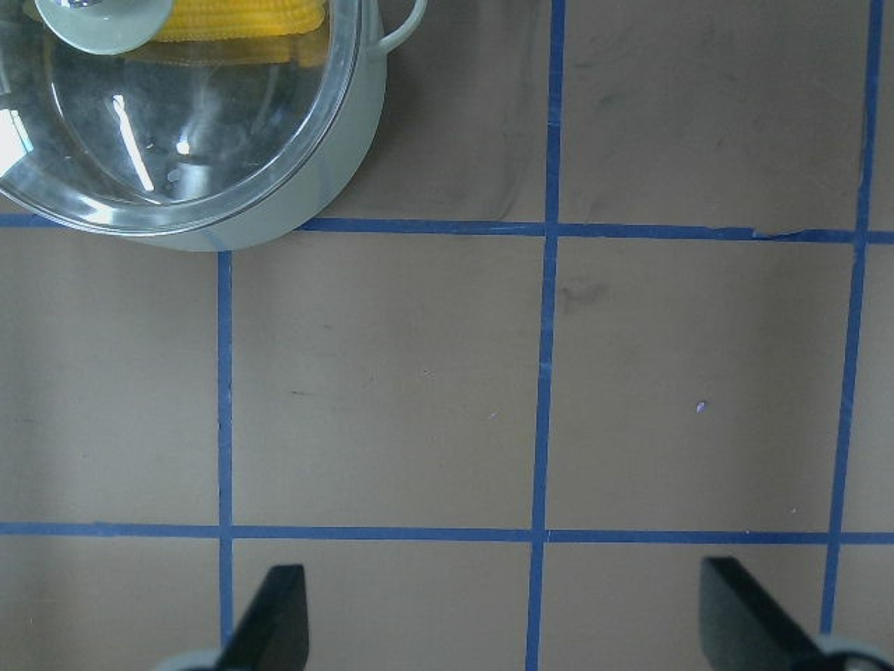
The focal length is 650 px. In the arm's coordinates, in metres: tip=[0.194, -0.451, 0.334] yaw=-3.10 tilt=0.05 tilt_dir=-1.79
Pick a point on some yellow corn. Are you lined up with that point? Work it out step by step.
Yellow corn: pixel (197, 20)
Where the gripper would land: (462, 390)
Offset right in the image: about -0.157 m
Offset up in the image: about 0.238 m
Image right, in the arm's axes = (cos(yaw), sin(yaw)) = (cos(-3.10), sin(-3.10)) = (-0.999, -0.042)
Image up, in the arm's axes = (-sin(yaw), cos(yaw)) = (0.042, -0.999)
Move = offset right * image right + offset up * image up = -0.157 * (-0.999, -0.042) + 0.238 * (0.042, -0.999) = (0.167, -0.231) m
Goal = tip + move = (0.194, -0.451) + (0.167, -0.231) = (0.361, -0.682) m
Length of the move = sqrt(0.167^2 + (-0.231)^2) = 0.285 m
Lined up (within 0.02 m)? 0.285 >= 0.02, so no
